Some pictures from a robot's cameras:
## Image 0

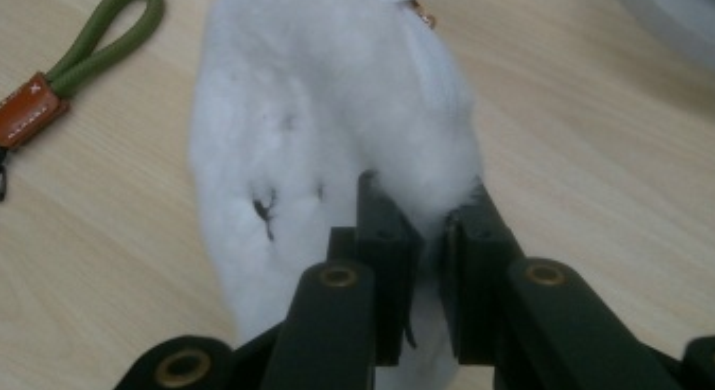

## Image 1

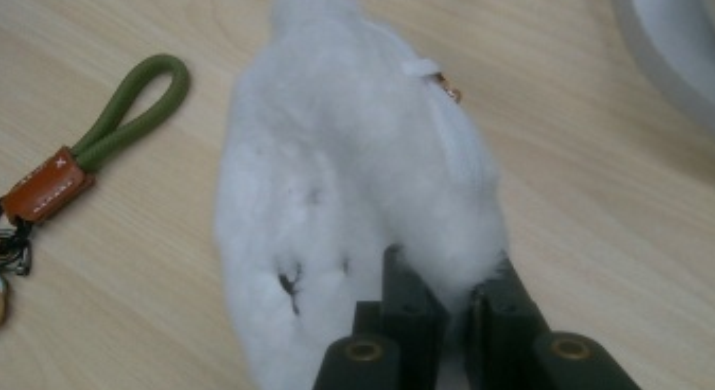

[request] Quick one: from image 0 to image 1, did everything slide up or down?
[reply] down
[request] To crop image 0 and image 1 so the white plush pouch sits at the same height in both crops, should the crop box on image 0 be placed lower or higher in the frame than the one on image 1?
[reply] higher
